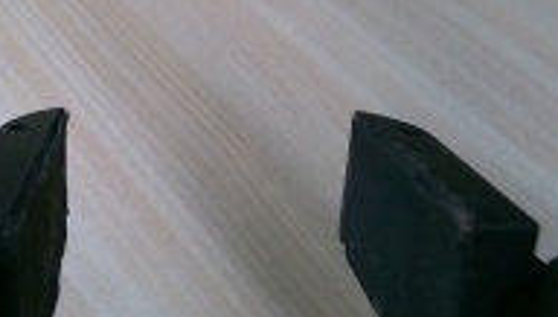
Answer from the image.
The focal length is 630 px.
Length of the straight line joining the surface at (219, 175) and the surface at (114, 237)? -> about 0.030 m
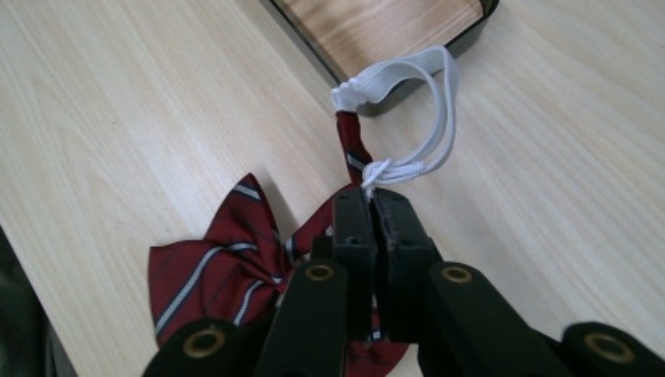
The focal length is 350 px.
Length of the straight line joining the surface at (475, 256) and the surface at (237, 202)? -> about 0.139 m
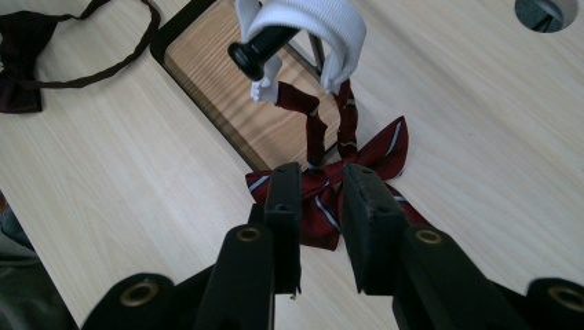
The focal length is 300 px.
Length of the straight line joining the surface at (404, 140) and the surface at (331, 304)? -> about 0.150 m
